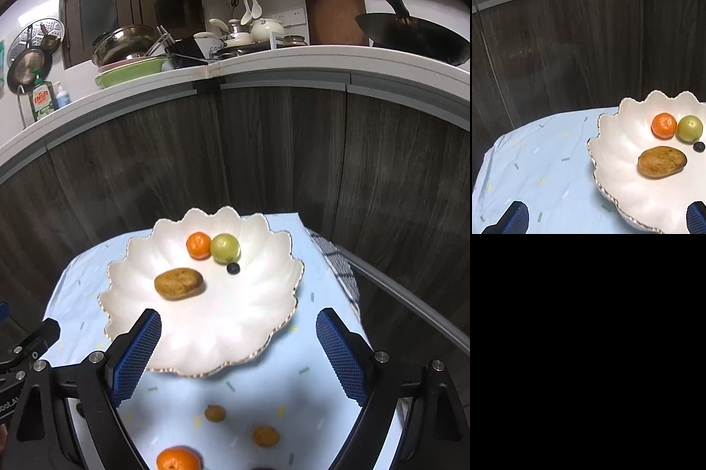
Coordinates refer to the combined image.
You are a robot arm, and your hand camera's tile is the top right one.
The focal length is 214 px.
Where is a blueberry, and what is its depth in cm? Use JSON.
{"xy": [699, 147], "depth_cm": 35.4}
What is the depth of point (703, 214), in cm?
9.3
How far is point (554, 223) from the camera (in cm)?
28.2
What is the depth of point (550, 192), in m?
0.321
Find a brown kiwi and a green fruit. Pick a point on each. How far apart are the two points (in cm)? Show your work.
Brown kiwi: at (661, 166), depth: about 30.5 cm
Green fruit: at (689, 128), depth: about 35.0 cm
Difference across the image: about 8.7 cm
Depth difference = 35.0 - 30.5 = 4.5 cm
Straight-line distance = sqrt(difference across the image^2 + depth difference^2) = sqrt(8.7^2 + 4.5^2) = 9.8 cm
